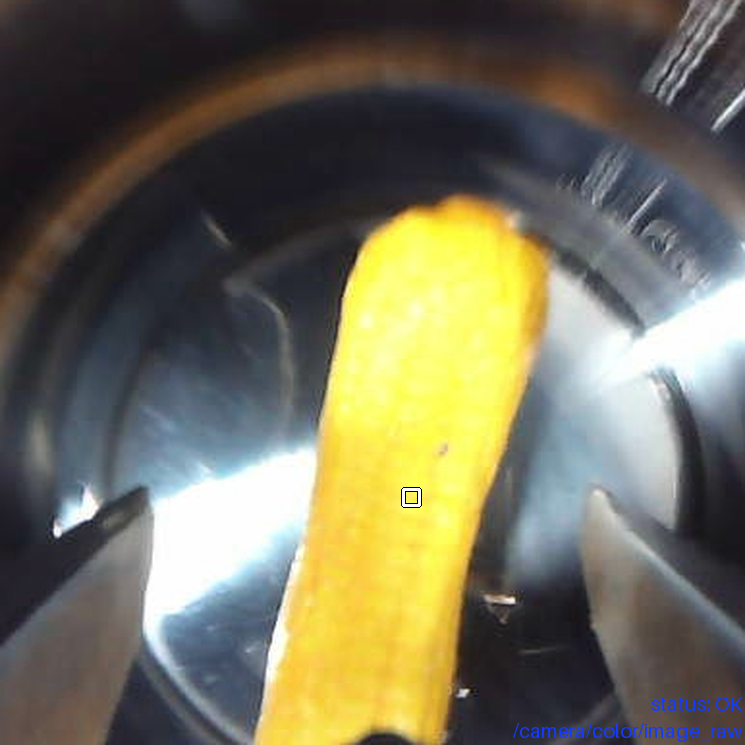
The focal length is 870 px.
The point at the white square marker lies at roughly 15.0 centimeters from the camera.
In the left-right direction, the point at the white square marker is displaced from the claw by 0.7 centimeters right.
